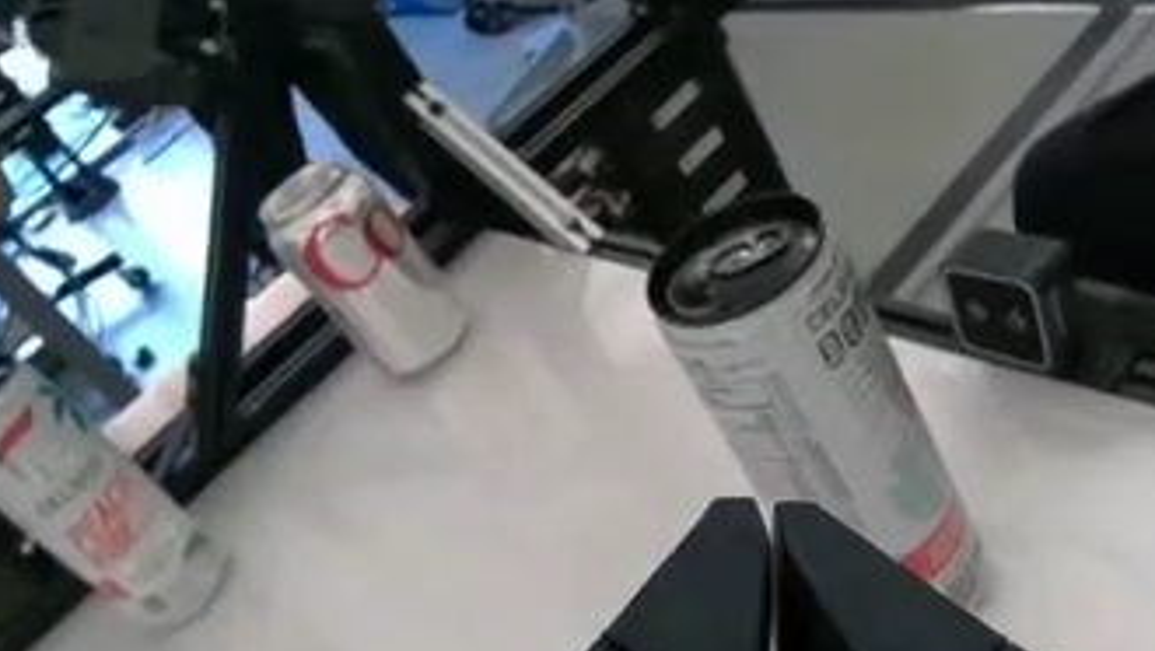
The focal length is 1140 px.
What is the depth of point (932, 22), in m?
2.73
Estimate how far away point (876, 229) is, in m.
2.24
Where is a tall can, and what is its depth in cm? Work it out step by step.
Position in the image: (12, 435)
Edges: (38, 541), (122, 452)
Span in the image = sqrt((122 - 38)^2 + (541 - 452)^2) = 122 px
Real span: about 5.7 cm
Distance = focal length * real span / span in the image = 1140 * 5.7 / 122 = 53.3 cm
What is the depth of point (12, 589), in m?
0.64
